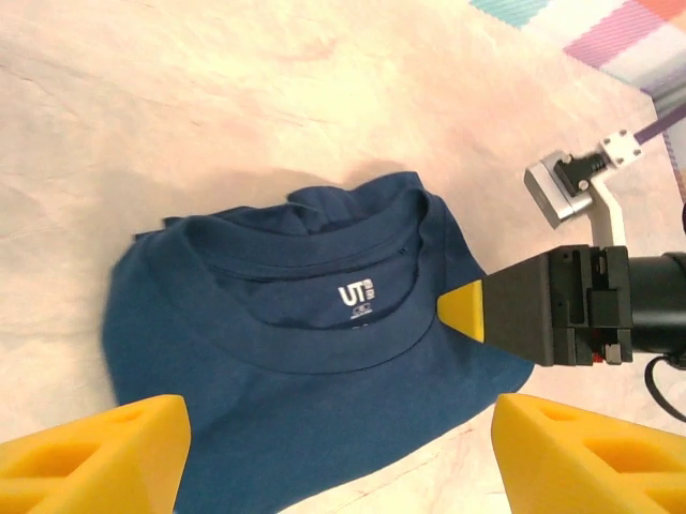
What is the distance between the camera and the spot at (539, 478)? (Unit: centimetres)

Around 7.4 centimetres

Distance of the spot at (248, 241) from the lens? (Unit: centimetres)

Around 22.0 centimetres

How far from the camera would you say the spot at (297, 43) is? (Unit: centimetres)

Around 31.6 centimetres

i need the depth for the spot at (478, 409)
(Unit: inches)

Around 10.3 inches

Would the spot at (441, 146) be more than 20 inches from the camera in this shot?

No

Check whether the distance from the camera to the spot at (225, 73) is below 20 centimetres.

No

